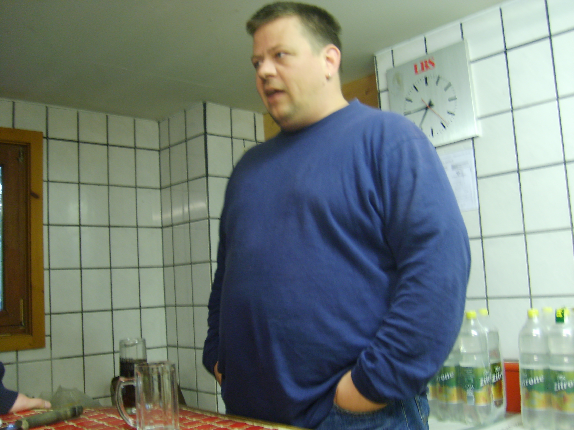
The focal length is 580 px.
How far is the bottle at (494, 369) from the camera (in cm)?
180.0
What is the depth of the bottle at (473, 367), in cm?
174.0
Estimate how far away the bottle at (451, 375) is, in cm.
180.2
